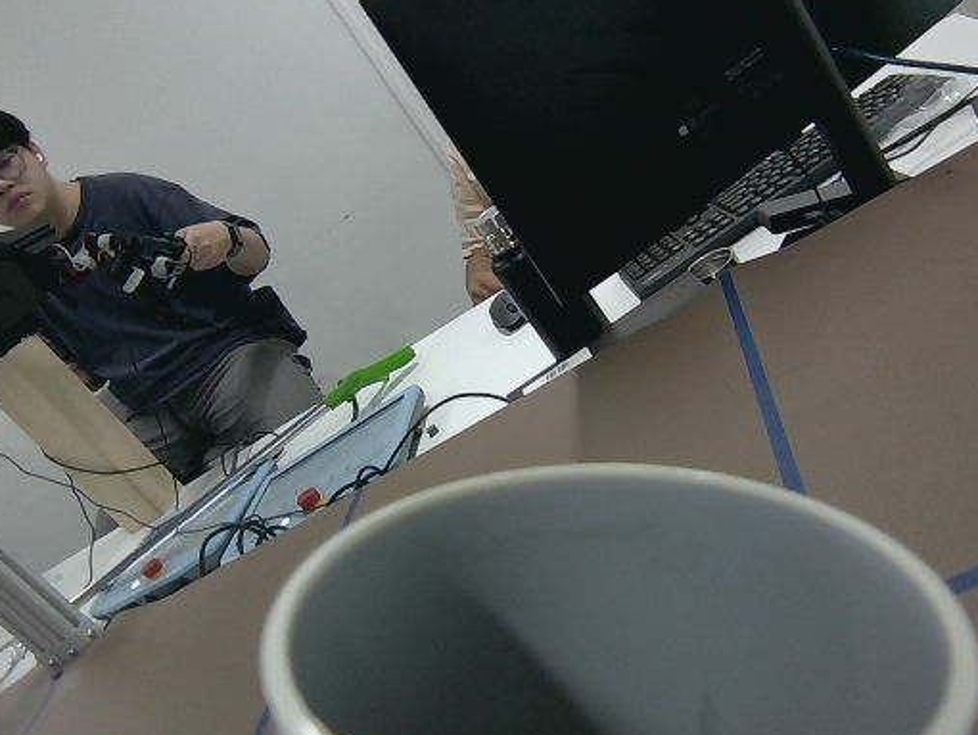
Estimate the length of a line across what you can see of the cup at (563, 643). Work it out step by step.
Real size ≈ 9.6 cm
Endpoints: (261, 643), (975, 643)
Size in the image = 975 − 261 = 714 px
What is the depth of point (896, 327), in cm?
54.3
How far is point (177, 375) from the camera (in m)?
1.89
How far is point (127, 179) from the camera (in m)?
1.89
